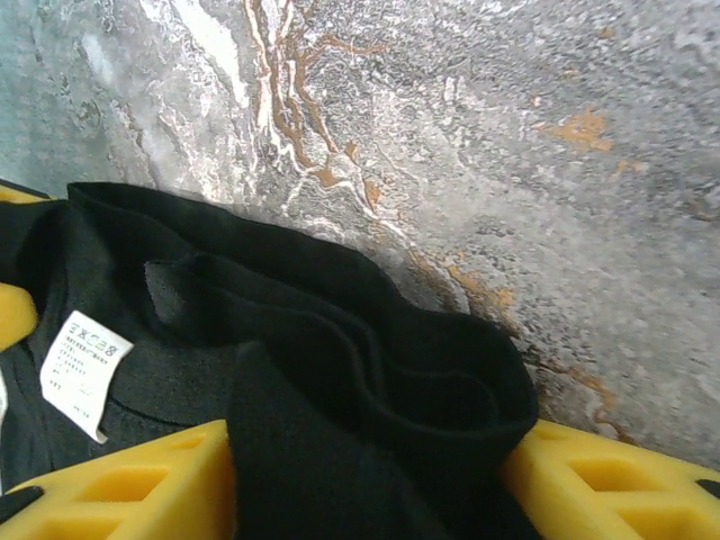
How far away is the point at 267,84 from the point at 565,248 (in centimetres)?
9.4

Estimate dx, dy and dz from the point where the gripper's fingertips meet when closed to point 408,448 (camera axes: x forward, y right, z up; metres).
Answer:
(-0.025, 0.006, 0.008)

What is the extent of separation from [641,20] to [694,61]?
0.011m

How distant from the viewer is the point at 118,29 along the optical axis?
17.4 cm

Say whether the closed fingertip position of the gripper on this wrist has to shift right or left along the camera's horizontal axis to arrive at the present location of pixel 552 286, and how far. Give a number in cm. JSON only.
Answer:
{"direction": "right", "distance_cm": 3.6}

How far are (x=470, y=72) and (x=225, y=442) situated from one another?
0.089 m

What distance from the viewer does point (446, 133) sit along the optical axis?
3.81 inches

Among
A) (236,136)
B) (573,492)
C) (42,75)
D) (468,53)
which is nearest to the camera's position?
(573,492)

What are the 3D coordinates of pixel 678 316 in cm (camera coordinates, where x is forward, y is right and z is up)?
(7.4, 5.4, -0.8)

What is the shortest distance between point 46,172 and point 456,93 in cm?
22.7

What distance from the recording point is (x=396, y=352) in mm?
99

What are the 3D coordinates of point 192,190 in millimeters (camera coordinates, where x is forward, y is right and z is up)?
(152, -59, 28)

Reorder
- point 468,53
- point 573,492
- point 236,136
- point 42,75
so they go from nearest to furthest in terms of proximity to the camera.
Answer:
point 573,492 < point 468,53 < point 236,136 < point 42,75

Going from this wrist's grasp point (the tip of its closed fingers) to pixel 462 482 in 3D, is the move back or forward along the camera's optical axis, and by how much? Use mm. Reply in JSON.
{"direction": "back", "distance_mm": 22}

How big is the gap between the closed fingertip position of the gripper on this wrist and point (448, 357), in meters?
0.024

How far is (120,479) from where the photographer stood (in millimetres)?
71

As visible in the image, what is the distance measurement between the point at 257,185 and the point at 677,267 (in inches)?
4.22

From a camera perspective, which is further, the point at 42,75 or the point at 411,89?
the point at 42,75

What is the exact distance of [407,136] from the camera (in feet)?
0.336

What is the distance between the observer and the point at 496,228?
0.301 ft

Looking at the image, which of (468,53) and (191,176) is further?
(191,176)

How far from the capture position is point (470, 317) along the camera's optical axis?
94mm

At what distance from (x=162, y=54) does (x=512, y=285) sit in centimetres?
14.8

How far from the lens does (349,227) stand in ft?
0.374

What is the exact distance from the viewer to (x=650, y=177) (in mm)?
75

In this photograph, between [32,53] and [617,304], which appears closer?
[617,304]

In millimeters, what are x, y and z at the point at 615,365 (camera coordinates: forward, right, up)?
(80, 47, -17)
